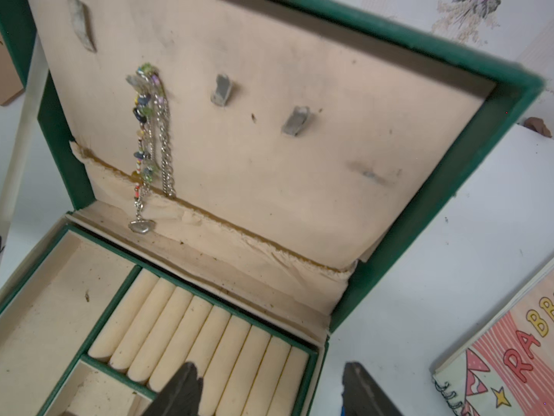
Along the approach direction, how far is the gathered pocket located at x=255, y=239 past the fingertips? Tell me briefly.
The gathered pocket located at x=255, y=239: 9.7cm.
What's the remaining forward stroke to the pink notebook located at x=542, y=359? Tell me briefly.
The pink notebook located at x=542, y=359: 11.1cm.
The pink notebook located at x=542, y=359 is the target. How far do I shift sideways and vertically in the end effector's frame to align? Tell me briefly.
Go 26.7cm right and 13.1cm down.
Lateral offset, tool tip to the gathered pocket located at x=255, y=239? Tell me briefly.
Roughly 0.9cm left.
